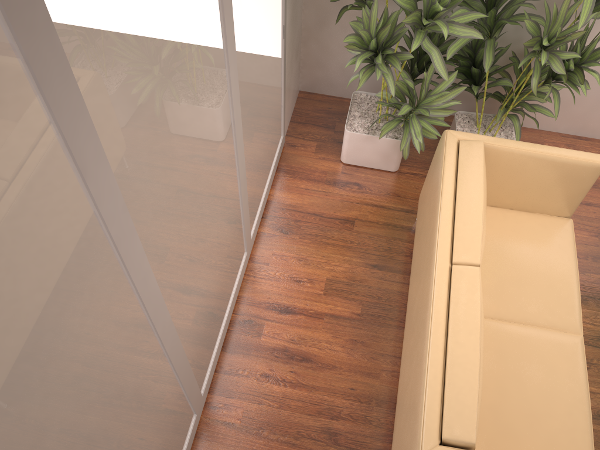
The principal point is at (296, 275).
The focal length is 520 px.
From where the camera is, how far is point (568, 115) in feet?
12.5

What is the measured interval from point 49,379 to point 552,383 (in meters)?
2.22

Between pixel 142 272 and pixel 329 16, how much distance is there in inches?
109

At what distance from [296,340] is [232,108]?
4.51 feet

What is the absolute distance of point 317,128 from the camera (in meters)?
3.91

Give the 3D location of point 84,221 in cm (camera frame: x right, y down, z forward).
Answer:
(-48, -12, 117)

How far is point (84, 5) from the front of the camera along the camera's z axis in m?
1.01

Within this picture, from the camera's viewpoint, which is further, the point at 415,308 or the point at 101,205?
the point at 415,308

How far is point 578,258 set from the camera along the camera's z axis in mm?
3356

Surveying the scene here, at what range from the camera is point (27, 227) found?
3.17 feet

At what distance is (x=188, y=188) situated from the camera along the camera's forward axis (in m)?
1.85

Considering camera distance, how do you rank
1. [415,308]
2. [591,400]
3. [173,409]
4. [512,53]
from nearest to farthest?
1. [173,409]
2. [415,308]
3. [591,400]
4. [512,53]

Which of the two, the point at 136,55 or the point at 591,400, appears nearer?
the point at 136,55

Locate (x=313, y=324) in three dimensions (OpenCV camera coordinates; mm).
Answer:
(103, 294, 3056)

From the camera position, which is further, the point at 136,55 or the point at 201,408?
the point at 201,408

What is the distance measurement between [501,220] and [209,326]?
5.78 feet

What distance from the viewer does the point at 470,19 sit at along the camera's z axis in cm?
262

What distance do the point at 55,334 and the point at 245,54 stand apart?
1609 mm

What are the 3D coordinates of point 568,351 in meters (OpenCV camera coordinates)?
(1.35, 0.38, 2.55)

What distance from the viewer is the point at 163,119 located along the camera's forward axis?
4.93 ft

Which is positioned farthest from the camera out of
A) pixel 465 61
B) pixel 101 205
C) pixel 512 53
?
pixel 512 53

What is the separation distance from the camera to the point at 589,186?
2830 mm

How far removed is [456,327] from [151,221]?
1.31 meters
